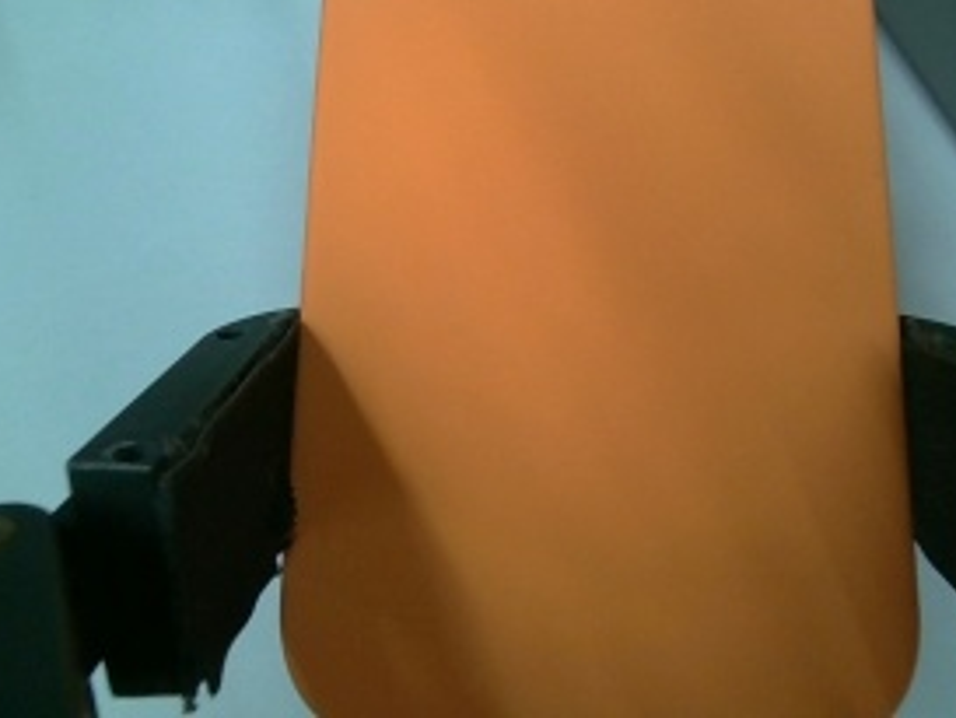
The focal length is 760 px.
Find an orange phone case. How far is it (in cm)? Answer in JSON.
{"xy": [597, 464], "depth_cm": 7.8}
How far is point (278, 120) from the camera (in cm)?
17.1
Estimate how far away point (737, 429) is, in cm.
7.9
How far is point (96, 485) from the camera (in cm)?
5.7
